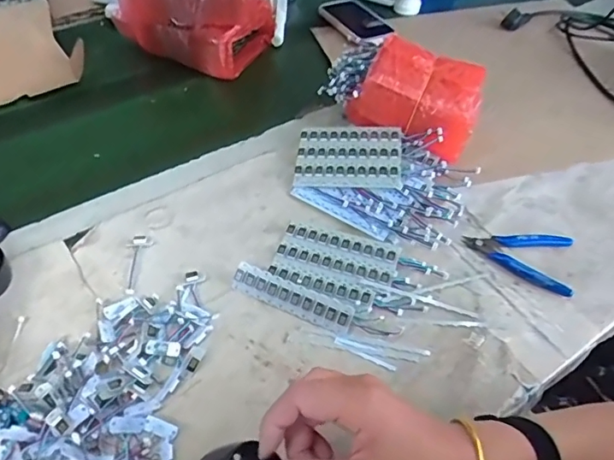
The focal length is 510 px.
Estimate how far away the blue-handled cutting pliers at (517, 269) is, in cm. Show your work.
Opposite edges: (463, 242), (573, 242)
True span parallel to the image plane ≈ 12.3 cm
Apparent span = 573 - 463 = 110 px
Depth = focal length × true span / apparent span = 510 × 12.3 / 110 = 57.0 cm
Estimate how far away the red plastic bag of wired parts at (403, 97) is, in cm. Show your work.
Opposite edges: (334, 64), (476, 122)
True span parallel to the image plane ≈ 20.0 cm
Apparent span = √((476 - 334)² + (122 - 64)²) = 153 px
Depth = focal length × true span / apparent span = 510 × 20.0 / 153 = 66.7 cm
